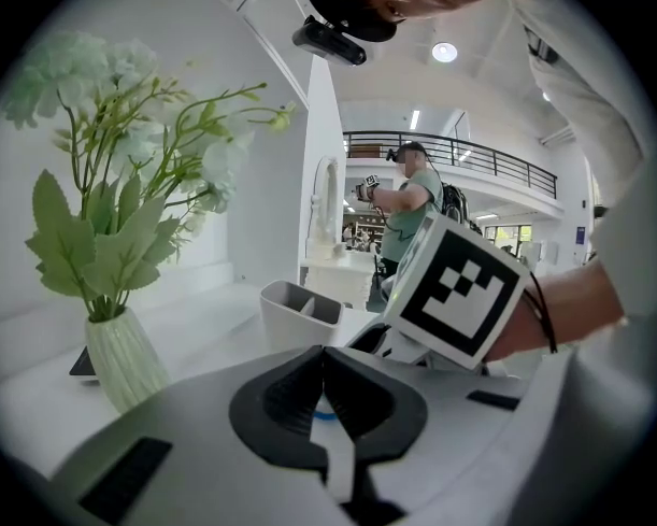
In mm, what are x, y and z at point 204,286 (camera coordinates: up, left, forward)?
(-63, 332, 369)

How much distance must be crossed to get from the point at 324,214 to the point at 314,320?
1129 mm

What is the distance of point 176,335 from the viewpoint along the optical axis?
0.627ft

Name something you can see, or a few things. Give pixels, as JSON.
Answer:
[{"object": "person", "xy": [409, 205]}]

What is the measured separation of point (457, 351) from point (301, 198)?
1.285 ft

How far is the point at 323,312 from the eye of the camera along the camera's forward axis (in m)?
0.293

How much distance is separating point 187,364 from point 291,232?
336 millimetres

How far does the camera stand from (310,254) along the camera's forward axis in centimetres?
109.3

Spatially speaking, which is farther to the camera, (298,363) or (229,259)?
(229,259)

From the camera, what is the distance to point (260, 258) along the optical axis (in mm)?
434

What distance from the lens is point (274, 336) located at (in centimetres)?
22.5

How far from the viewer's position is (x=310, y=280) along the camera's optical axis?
3.324ft

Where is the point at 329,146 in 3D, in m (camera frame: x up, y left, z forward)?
(1.086, -0.017, 1.335)

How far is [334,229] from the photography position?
1.623 m

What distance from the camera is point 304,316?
8.08 inches

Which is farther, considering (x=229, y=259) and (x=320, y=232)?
(x=320, y=232)

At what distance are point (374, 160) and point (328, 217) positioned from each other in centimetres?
309.0

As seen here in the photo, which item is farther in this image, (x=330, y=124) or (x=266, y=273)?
(x=330, y=124)
